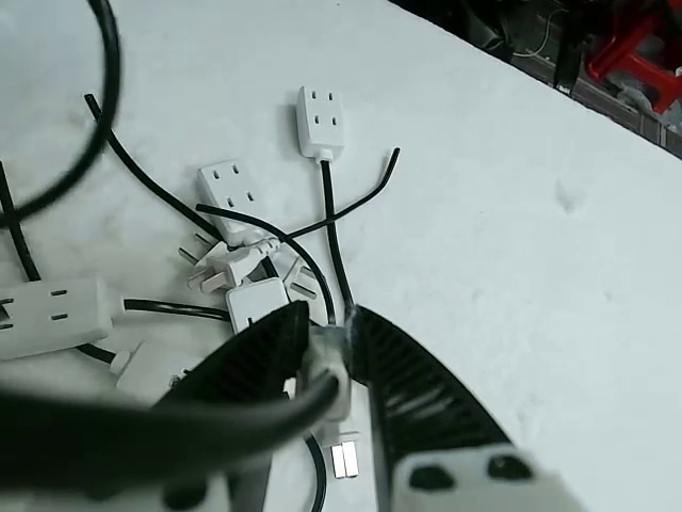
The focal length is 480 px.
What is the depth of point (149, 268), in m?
0.264
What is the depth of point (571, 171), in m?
0.399
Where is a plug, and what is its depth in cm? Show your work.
Position in the image: (318, 106)
Opposite edges: (297, 123), (343, 123)
Apparent size = 343 - 297 = 46 px
Actual size ≈ 3.1 cm
Depth = focal length · actual size / apparent size = 480 · 3.1 / 46 = 32.3 cm
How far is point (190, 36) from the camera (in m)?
0.350
